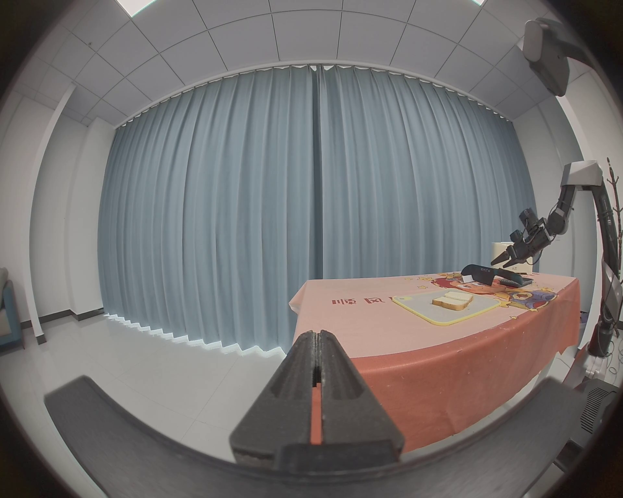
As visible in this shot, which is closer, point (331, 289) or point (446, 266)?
point (331, 289)

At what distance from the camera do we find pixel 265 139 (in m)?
1.24

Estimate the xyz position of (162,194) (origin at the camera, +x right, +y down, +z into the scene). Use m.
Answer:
(-1.478, -0.527, 1.277)

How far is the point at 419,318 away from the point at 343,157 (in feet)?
4.22

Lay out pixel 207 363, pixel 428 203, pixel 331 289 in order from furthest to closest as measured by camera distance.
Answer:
pixel 428 203 > pixel 207 363 > pixel 331 289

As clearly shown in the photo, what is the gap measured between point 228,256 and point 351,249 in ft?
3.23

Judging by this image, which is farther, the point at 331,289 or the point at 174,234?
the point at 174,234

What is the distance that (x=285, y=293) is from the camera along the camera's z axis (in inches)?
49.52

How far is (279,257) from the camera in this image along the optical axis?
49.82 inches

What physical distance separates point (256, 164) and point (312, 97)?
0.87 meters

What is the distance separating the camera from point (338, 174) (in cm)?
125.4

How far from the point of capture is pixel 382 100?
125.0 centimetres

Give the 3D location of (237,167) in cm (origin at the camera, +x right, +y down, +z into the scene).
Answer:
(-62.0, -67.3, 125.0)

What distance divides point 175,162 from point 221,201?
0.75 metres

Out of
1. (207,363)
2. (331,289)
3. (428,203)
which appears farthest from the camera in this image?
(428,203)

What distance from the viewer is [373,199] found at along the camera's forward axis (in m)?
1.25

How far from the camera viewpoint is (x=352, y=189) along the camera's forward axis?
4.065 feet

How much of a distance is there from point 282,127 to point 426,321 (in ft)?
5.26

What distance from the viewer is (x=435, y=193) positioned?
1230 millimetres

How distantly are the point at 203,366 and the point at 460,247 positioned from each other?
7.962 ft

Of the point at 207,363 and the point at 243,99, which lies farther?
the point at 243,99

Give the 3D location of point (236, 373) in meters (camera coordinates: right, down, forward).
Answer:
(-0.566, 0.928, 1.008)

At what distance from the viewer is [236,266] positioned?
4.199ft
